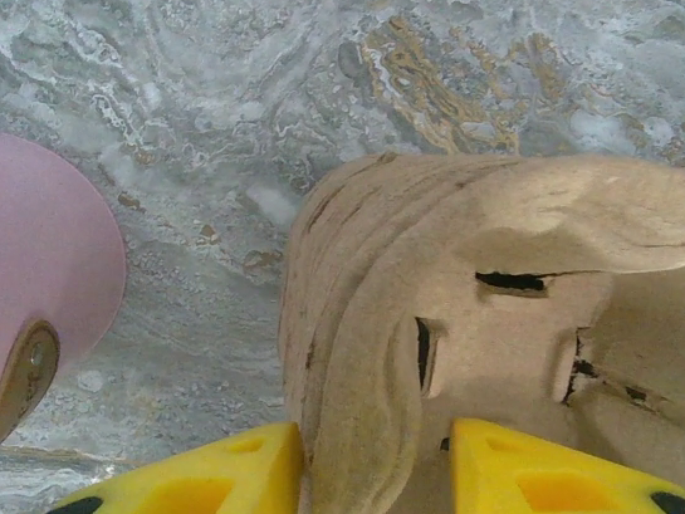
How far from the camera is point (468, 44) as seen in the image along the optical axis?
0.217m

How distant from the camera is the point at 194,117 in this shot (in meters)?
0.210

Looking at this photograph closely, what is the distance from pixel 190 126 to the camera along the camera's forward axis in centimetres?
21.0

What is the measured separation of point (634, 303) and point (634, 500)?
73 millimetres

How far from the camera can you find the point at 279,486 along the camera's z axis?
7.6 cm

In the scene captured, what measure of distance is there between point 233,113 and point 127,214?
62 mm

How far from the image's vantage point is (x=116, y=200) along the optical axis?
0.212 meters

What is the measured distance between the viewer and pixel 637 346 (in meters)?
0.120

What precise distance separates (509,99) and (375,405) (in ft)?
0.625

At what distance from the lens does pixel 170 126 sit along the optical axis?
20.9 cm

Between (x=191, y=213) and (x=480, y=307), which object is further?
(x=191, y=213)

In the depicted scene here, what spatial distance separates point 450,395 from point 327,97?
0.466ft

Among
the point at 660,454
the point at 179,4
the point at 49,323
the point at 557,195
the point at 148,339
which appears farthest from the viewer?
the point at 148,339

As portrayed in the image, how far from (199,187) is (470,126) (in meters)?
0.124

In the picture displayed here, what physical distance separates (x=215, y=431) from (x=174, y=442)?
0.064 ft

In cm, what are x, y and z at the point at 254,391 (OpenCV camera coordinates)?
(-4.1, 6.3, 23.4)

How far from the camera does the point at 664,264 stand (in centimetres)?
8.3

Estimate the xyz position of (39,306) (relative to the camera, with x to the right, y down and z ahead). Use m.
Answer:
(-0.083, 0.013, 0.138)

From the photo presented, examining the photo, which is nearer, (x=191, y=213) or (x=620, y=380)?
(x=620, y=380)

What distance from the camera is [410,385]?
7.8 cm

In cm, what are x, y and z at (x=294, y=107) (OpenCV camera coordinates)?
(-2.0, -6.4, 21.3)

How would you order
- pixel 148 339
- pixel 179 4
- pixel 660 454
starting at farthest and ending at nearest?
pixel 148 339, pixel 179 4, pixel 660 454

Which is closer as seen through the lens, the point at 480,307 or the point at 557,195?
the point at 557,195
